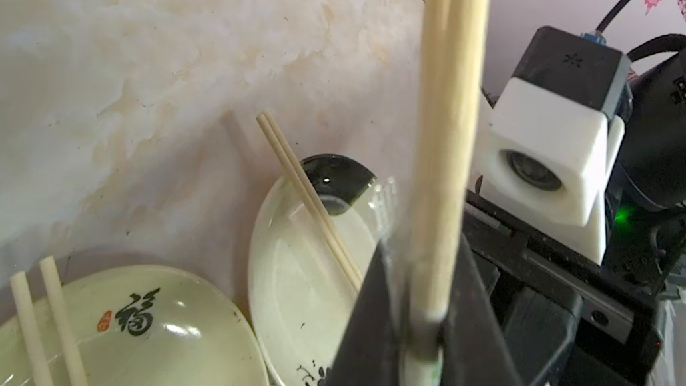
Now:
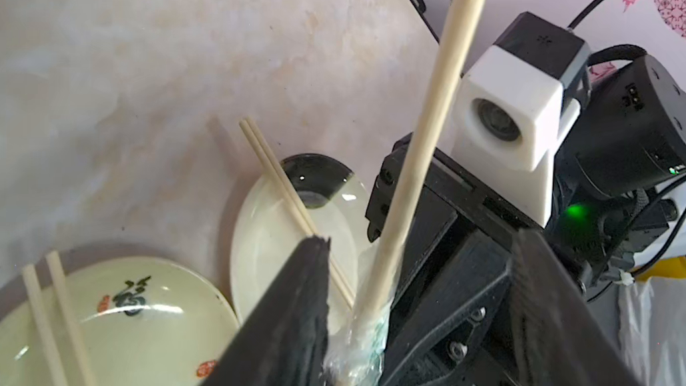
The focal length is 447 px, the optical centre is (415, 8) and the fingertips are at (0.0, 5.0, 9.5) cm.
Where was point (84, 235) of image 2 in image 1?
[83, 240]
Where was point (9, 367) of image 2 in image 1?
out of view
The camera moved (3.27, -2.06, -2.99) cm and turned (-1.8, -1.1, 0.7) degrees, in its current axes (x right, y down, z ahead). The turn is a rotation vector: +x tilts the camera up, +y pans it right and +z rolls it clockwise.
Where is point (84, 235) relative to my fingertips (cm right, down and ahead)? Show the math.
In image 1: (83, 240)
Lens distortion: small
Without the rotation = (83, 240) rotated by (1.8, 1.1, -0.7) degrees = (104, 223)
Shift in x = 104 - 84 = 20 px
Pixels from centre = 104 - 415 = -311 px
Depth = (focal length × move right - pixels from centre × move ahead) / shift = (447 × 3.27 - (-311) × (-2.99)) / 20 = (1461.69 - 929.89) / 20 = 531.8 / 20 = 26.6 cm
Right of the camera ≈ -19.8 cm
Down from the camera ≈ 12.6 cm
Offset = (right, down, depth) - fingertips = (-19.8, 12.6, 26.6) - (0.0, 5.0, 9.5) = (-19.8, 7.6, 17.1) cm
Between the fingers? no
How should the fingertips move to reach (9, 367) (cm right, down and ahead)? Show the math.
In image 1: out of view, so can't triangulate
Depth by eye ≈ 21.2 cm
Right of the camera ≈ -19.3 cm
Down from the camera ≈ 16.0 cm
Offset = (right, down, depth) - fingertips = (-19.3, 16.0, 21.2) - (0.0, 5.0, 9.5) = (-19.3, 11.0, 11.7) cm
Between the fingers? no
